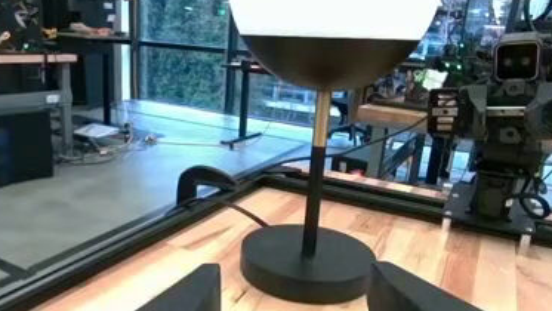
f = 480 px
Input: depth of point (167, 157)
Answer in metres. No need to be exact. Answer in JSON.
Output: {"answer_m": 4.00}
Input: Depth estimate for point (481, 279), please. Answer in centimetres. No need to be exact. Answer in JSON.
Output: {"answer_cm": 56}
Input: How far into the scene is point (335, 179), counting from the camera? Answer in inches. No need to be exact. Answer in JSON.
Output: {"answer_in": 34}
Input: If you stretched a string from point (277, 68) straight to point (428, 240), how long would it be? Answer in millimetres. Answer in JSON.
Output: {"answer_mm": 363}
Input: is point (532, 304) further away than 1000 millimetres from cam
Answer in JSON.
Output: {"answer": false}
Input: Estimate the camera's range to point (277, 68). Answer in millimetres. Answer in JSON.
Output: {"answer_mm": 449}
